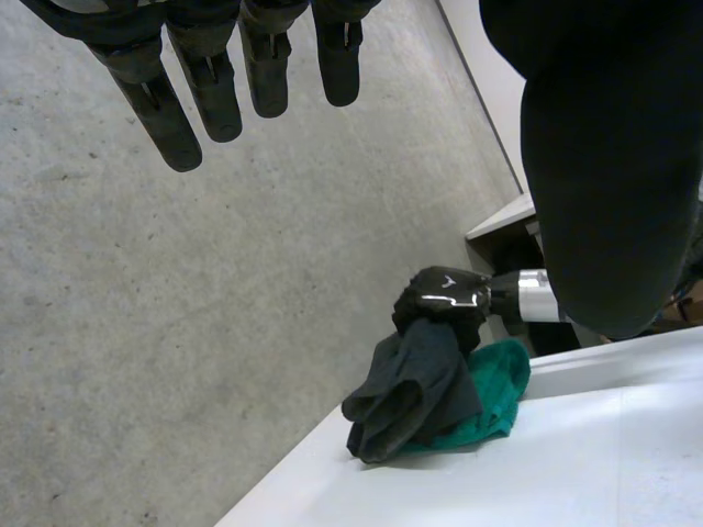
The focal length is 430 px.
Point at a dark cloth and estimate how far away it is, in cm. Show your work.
Position in the image: (415, 394)
Edges: (353, 422), (463, 358)
Size in the image = √((463 − 353)² + (422 − 358)²) = 127 px
True size ≈ 16.3 cm
Depth = focal length × true size / size in the image = 430 × 16.3 / 127 = 55.2 cm
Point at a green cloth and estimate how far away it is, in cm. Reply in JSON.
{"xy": [499, 367], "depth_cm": 56.1}
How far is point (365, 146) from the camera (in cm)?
133.3
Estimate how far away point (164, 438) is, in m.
0.624
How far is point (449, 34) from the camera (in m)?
2.473
